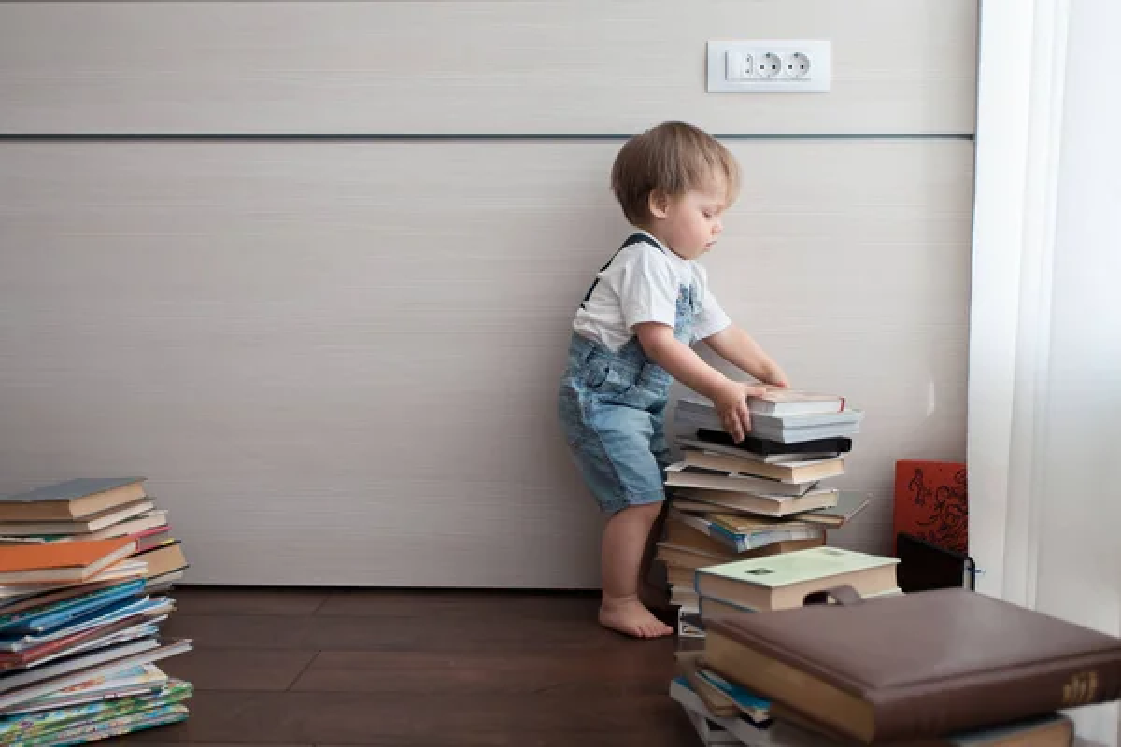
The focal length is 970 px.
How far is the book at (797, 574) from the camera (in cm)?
117.4
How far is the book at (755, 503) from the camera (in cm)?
155.4
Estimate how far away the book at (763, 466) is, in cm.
154.9
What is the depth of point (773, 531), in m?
1.526
